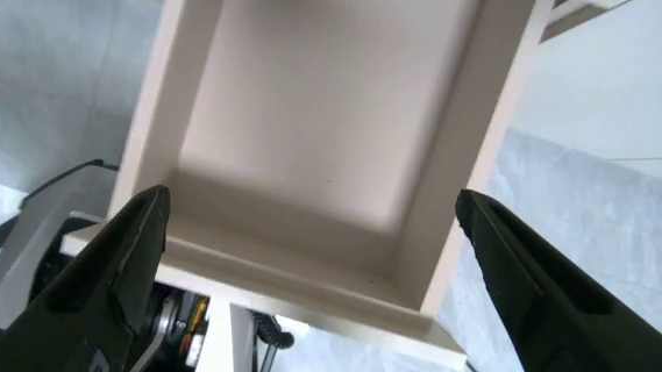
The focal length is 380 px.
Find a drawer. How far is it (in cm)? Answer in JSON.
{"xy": [327, 105], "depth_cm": 49.1}
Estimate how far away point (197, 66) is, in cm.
45.4
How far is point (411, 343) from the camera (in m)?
0.337
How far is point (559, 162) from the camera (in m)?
0.848
